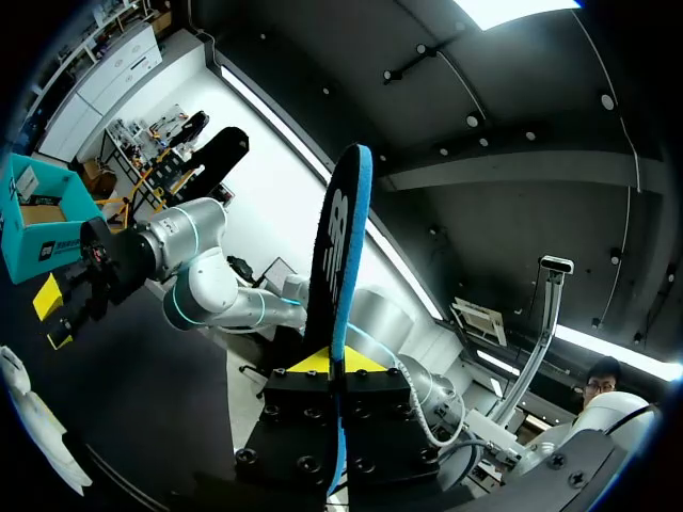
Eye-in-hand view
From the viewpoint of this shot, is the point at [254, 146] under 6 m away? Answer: Yes.
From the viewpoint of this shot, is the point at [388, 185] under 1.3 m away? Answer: No.
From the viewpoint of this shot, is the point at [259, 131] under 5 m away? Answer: Yes.
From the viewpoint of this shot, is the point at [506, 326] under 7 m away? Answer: Yes.
